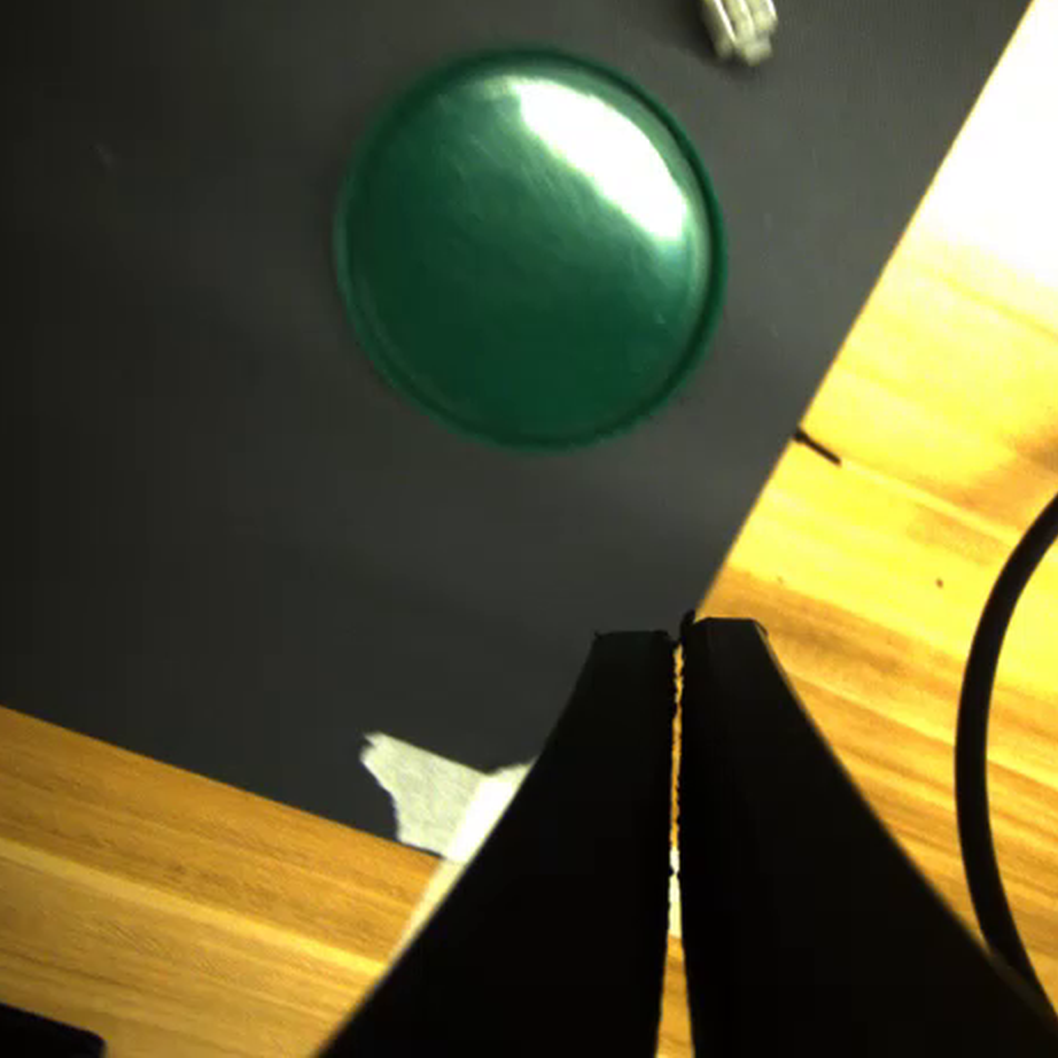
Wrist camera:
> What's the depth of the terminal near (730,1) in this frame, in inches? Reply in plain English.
From the lens, the terminal near (730,1) is about 10.5in away.
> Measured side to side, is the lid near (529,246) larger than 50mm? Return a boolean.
True
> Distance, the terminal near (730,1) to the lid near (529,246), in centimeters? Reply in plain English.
The terminal near (730,1) and the lid near (529,246) are 6.2cm apart.
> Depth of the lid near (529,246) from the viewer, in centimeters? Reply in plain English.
Along the camera's viewing axis, the lid near (529,246) is 28.7cm out.
